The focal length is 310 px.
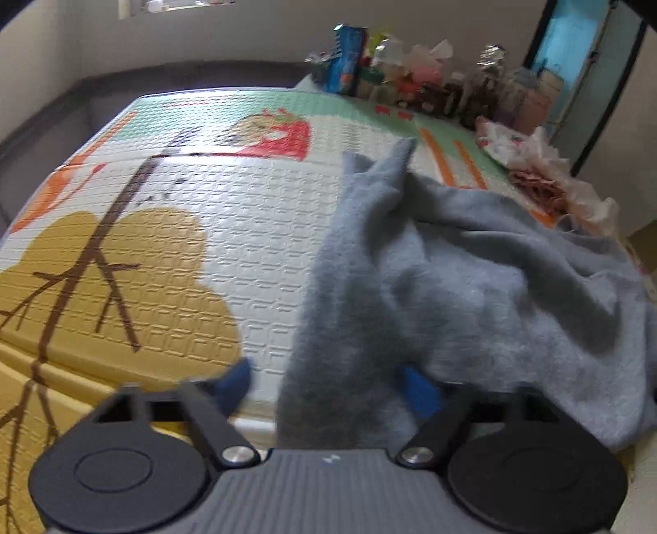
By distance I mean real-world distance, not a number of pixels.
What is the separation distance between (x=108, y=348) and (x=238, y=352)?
102 millimetres

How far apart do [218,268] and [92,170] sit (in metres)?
0.297

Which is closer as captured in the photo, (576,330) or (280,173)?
(576,330)

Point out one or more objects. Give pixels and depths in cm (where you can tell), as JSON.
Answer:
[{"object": "patterned play mat", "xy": [205, 230], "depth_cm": 26.1}, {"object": "grey sweater", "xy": [472, 288]}]

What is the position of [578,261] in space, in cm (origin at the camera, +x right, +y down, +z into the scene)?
(29.9, -2.6, 28.0)

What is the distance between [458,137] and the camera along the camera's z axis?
53.5 cm

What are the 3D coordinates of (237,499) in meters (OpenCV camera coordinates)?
(-0.016, 0.039, 0.044)

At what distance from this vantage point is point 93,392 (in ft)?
0.518

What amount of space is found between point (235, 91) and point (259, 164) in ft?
1.060

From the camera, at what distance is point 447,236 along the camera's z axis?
248 millimetres

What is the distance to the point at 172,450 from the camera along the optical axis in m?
0.054

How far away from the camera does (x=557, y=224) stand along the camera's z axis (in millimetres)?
367

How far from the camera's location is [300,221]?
0.933 feet

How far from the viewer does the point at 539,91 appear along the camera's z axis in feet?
1.891

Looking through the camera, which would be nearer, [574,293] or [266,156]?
[574,293]

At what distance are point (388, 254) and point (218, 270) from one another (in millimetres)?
133

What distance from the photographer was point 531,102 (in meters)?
0.578

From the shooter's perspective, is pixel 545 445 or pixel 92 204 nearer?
pixel 545 445
